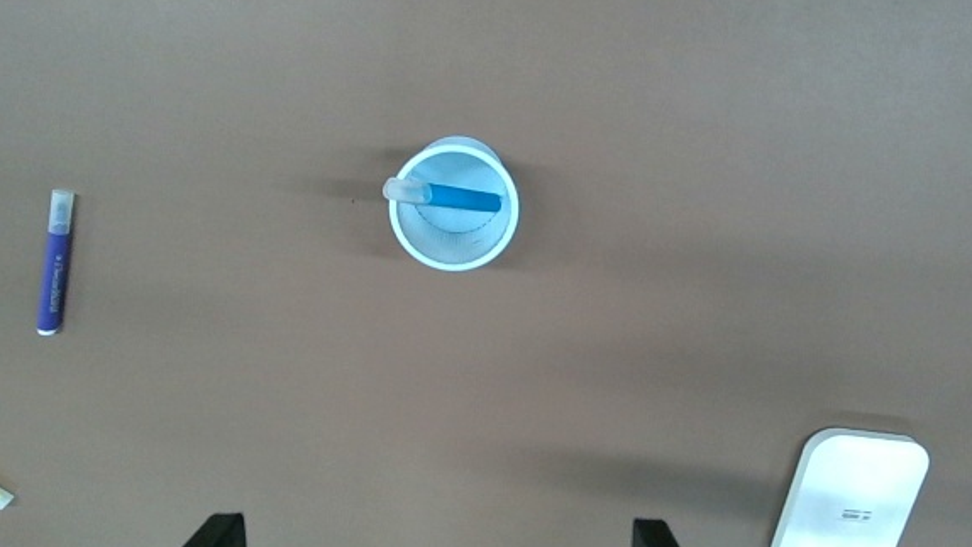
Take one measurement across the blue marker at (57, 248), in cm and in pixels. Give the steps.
Real size ≈ 13.1 cm
Edge pixels: (48, 335), (64, 190)
Apparent size = √((64 − 48)² + (335 − 190)²) = 146 px
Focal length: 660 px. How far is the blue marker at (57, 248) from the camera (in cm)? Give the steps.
Depth = focal length × real size / apparent size = 660 × 13.1 / 146 = 59.2 cm
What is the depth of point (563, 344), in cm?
59.5
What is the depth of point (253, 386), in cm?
60.4
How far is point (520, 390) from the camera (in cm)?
61.0
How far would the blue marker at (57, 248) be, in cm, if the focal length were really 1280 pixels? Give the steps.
Depth = focal length × real size / apparent size = 1280 × 13.1 / 146 = 114.8 cm
